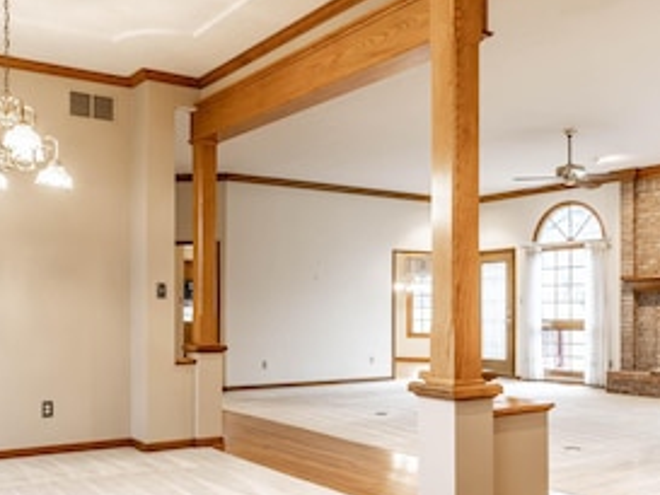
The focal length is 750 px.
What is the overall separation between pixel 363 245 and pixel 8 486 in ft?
25.9

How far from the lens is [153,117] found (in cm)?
633

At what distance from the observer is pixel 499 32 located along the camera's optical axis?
5416mm

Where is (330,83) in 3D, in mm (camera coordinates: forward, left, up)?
(4906, 0, 1024)

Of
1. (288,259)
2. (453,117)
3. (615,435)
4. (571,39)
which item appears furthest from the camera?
(288,259)

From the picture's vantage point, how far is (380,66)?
14.6 feet

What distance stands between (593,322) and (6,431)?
8322mm

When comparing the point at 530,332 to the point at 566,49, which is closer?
the point at 566,49

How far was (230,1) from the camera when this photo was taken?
4847 millimetres

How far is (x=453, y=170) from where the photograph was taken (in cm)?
334

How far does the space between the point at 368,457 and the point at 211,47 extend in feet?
11.1

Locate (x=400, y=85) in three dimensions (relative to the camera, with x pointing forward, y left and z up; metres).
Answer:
(6.66, -0.61, 1.37)

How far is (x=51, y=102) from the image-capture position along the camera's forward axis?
20.2 feet

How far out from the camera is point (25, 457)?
574 centimetres

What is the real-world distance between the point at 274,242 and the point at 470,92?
308 inches

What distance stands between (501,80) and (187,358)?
3582 mm

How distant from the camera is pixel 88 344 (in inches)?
242

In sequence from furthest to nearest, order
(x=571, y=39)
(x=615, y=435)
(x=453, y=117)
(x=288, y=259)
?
(x=288, y=259)
(x=615, y=435)
(x=571, y=39)
(x=453, y=117)

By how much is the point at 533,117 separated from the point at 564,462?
3.66 metres

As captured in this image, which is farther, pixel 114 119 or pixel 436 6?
pixel 114 119

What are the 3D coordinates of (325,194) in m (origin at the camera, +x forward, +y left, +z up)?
(11.68, 0.07, 0.78)

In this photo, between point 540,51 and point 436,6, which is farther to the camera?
point 540,51

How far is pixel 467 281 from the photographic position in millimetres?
3300
